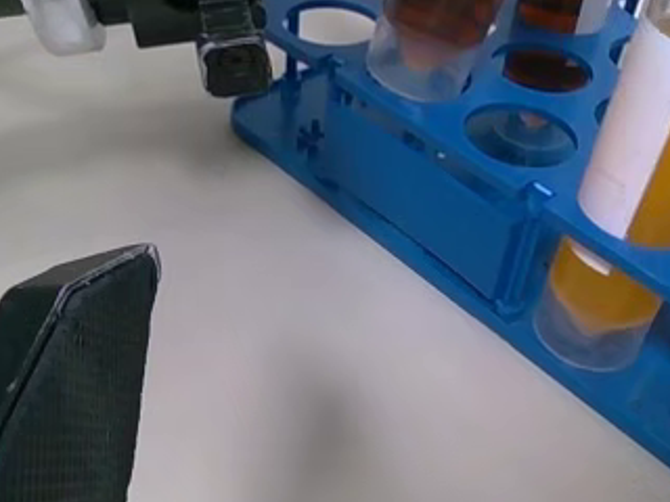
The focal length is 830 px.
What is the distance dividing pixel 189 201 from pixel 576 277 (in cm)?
11.1

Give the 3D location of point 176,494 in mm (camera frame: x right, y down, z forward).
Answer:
(-32, 49, 167)

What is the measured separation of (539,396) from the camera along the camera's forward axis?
197 millimetres

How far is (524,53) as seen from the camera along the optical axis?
235 mm

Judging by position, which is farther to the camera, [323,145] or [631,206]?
[323,145]

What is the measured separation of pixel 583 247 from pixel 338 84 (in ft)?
0.245

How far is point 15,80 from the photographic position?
26.9 centimetres

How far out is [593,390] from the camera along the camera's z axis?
0.189 m

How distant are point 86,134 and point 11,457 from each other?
0.201 metres

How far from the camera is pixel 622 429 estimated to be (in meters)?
0.189

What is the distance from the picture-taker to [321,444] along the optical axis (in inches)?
7.08

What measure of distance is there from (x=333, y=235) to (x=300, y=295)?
0.085 feet

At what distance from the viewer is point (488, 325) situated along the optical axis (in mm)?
206

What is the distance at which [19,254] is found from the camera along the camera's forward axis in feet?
0.699

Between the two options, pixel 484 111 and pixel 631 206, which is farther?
pixel 484 111

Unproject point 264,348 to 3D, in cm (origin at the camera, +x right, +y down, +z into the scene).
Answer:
(-1.7, 2.3, 19.9)

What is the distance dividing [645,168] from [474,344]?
6.8 centimetres

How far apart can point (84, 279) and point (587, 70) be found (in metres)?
0.181

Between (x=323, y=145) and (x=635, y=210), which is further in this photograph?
(x=323, y=145)

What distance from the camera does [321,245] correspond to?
22.8cm

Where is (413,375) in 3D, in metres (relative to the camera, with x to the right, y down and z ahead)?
(0.019, 0.030, 0.197)
